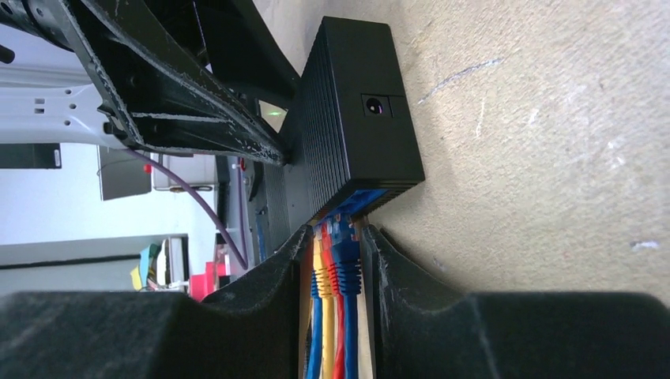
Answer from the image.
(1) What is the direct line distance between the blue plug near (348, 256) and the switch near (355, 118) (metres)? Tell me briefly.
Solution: The distance of the blue plug near (348, 256) from the switch near (355, 118) is about 0.061 m.
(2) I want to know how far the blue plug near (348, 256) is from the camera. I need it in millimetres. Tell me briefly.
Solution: The range from the camera to the blue plug near (348, 256) is 149 mm.
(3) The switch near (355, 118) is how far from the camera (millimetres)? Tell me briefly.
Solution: The switch near (355, 118) is at a depth of 118 mm.
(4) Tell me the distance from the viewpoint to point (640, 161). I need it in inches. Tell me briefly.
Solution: Relative to the camera, point (640, 161) sits at a depth of 2.4 in.
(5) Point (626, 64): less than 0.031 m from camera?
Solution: No.
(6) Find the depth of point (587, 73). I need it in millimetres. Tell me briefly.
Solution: Point (587, 73) lies at roughly 68 mm from the camera.
